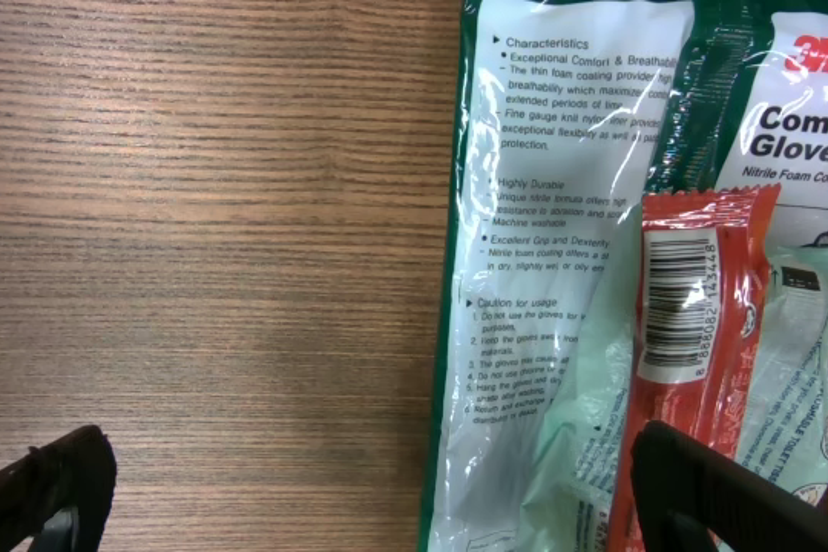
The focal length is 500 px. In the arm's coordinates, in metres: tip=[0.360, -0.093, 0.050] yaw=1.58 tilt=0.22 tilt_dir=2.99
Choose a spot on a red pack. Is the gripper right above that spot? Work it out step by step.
Red pack: pixel (704, 229)
Spot straight below the gripper: (365, 340)
Gap right in the image ≈ 0.067 m
Gap up in the image ≈ 0.041 m
Image right, in the arm's axes = (cos(yaw), sin(yaw)) = (cos(1.58), sin(1.58)) = (-0.009, 1.000)
Image up, in the arm's axes = (-sin(yaw), cos(yaw)) = (-1.000, -0.009)
Move = gap right · image right + gap up · image up = 0.067 · (-0.009, 1.000) + 0.041 · (-1.000, -0.009) = (-0.042, 0.067) m
Goal = tip + move = (0.360, -0.093) + (-0.042, 0.067) = (0.318, -0.026) m
Distance to move = √((-0.042)² + 0.067²) = 0.079 m
Lined up (within 0.02 m)? 0.079 ≥ 0.02, so no
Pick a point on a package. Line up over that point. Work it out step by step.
Package: pixel (565, 82)
Spot straight below the gripper: (365, 340)
Gap right in the image ≈ 0.050 m
Gap up in the image ≈ 0.075 m
Image right, in the arm's axes = (cos(yaw), sin(yaw)) = (cos(1.58), sin(1.58)) = (-0.009, 1.000)
Image up, in the arm's axes = (-sin(yaw), cos(yaw)) = (-1.000, -0.009)
Move = gap right · image right + gap up · image up = 0.050 · (-0.009, 1.000) + 0.075 · (-1.000, -0.009) = (-0.075, 0.049) m
Goal = tip + move = (0.360, -0.093) + (-0.075, 0.049) = (0.285, -0.044) m
Distance to move = √((-0.075)² + 0.049²) = 0.090 m
Lined up to begin with (within 0.02 m)? 0.090 ≥ 0.02, so no
